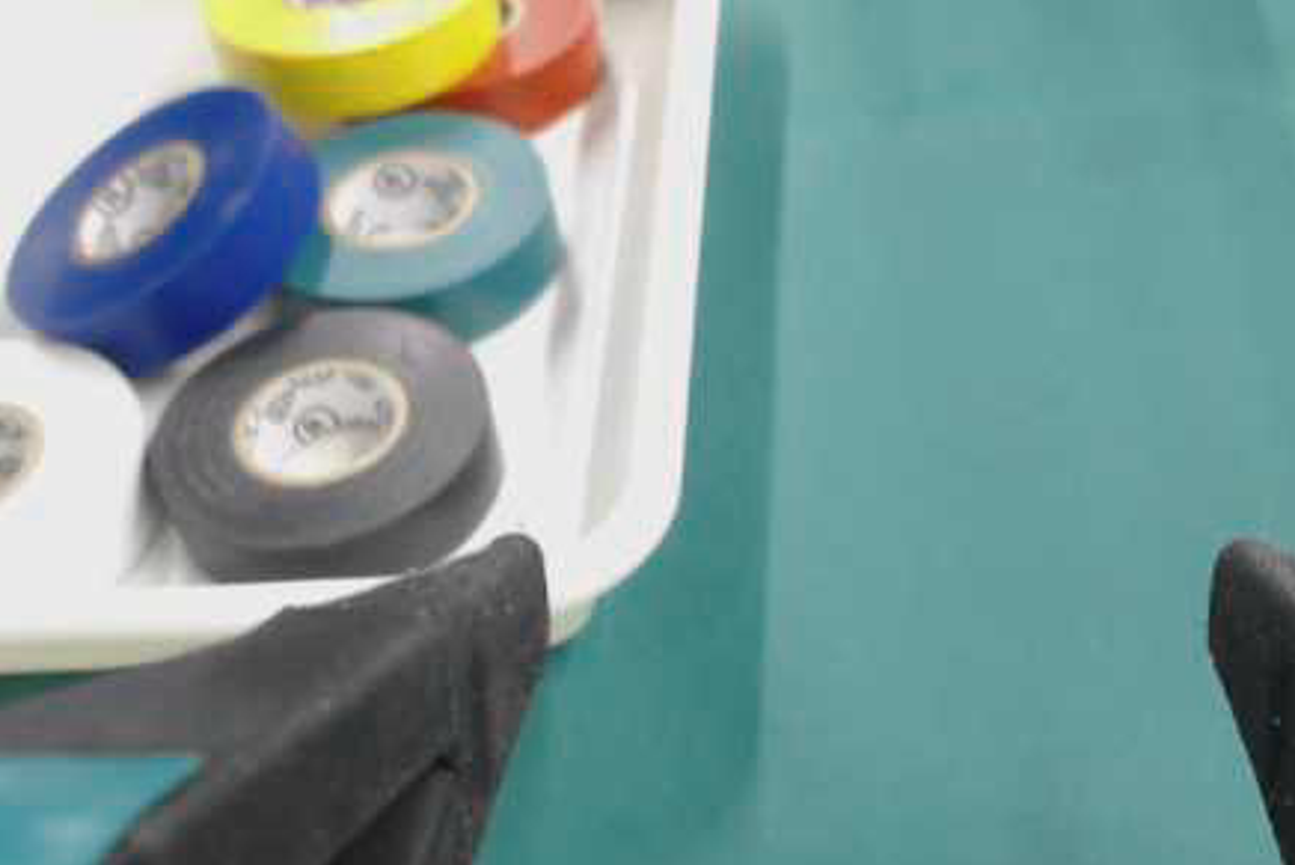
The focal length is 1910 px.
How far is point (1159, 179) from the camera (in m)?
0.48
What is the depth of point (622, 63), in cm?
52.9
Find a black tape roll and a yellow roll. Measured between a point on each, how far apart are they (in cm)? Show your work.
Black tape roll: at (328, 447), depth: about 42.7 cm
Yellow roll: at (354, 13), depth: about 47.5 cm
Gap across the image: about 10.9 cm
Depth gap = 47.5 - 42.7 = 4.8 cm
Distance = sqrt(gap across the image^2 + depth gap^2) = sqrt(10.9^2 + 4.8^2) = 11.9 cm
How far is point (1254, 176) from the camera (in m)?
0.48
